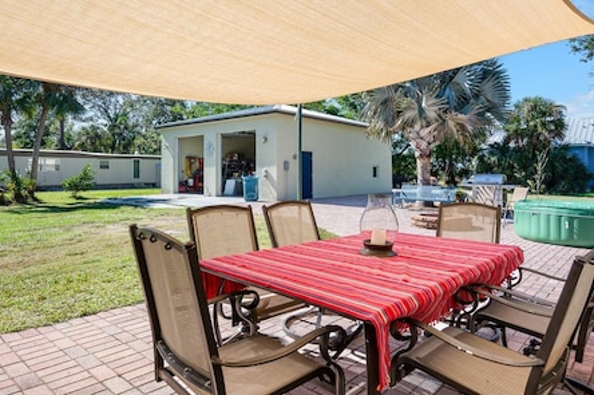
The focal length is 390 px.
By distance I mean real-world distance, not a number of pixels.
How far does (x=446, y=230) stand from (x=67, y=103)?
51.9 feet

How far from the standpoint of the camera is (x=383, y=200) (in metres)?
2.59

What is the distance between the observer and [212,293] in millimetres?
2480

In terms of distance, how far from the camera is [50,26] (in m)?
2.43

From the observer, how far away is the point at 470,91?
11.4 m

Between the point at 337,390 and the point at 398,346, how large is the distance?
156cm

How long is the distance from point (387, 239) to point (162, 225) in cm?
714

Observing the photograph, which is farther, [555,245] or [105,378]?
[555,245]

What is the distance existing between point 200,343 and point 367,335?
2.00 ft

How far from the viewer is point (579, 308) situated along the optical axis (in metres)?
1.40

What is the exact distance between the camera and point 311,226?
11.6 feet

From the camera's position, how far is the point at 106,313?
3734 millimetres

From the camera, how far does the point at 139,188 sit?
25.4 metres

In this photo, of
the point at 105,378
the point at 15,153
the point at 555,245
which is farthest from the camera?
the point at 15,153

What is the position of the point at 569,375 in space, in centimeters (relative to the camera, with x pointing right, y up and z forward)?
(178, -116, 240)

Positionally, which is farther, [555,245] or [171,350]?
[555,245]

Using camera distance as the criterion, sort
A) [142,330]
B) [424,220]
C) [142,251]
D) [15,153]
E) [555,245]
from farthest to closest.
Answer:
[15,153]
[424,220]
[555,245]
[142,330]
[142,251]

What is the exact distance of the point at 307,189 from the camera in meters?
15.6

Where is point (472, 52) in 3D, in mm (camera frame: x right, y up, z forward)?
(1436, 1163, 3238)

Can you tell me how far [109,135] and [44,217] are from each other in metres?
29.1

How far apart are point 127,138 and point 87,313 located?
37.5m

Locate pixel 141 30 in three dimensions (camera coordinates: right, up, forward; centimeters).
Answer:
(-96, 103, 259)

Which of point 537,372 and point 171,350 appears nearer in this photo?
point 537,372
